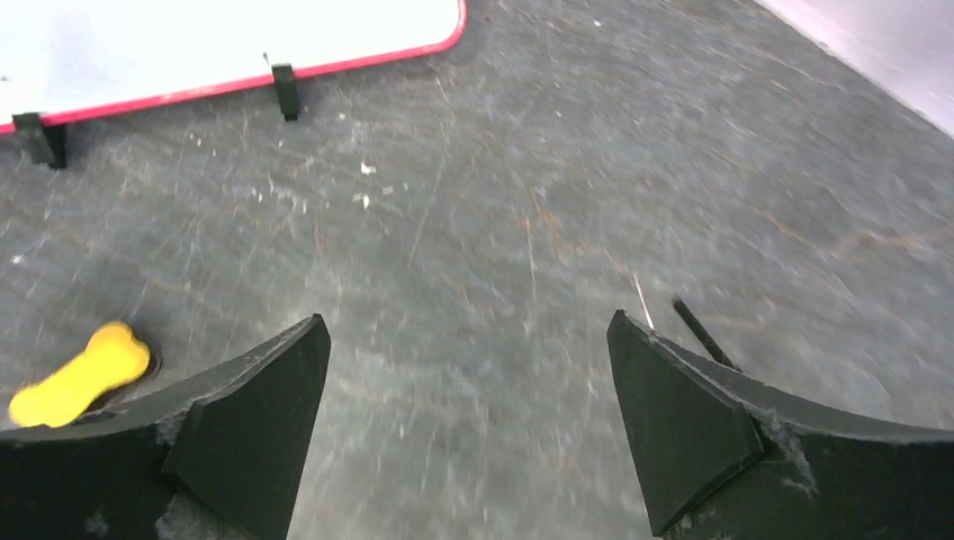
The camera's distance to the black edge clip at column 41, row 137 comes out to 11.8 inches.
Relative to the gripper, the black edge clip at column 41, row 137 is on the left.
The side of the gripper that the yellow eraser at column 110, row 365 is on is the left.
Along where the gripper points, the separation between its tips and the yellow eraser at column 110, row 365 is 2.1 inches.
